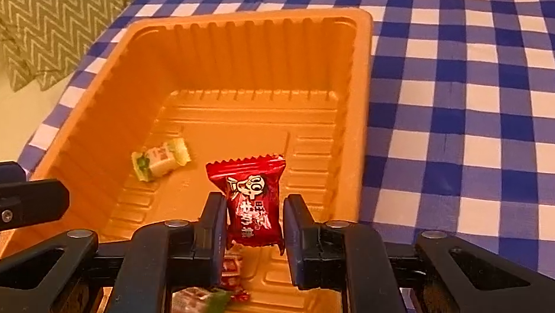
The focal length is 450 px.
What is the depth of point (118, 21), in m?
0.552
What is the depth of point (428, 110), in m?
0.330
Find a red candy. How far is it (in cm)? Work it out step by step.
Location: (250, 204)
Edge pixels: (244, 246), (246, 157)
Apparent span = sqrt((246 - 244)**2 + (246 - 157)**2) = 89 px
True span ~ 3.1 cm
Depth = focal length * true span / apparent span = 450 * 3.1 / 89 = 15.7 cm
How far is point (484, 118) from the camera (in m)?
0.309
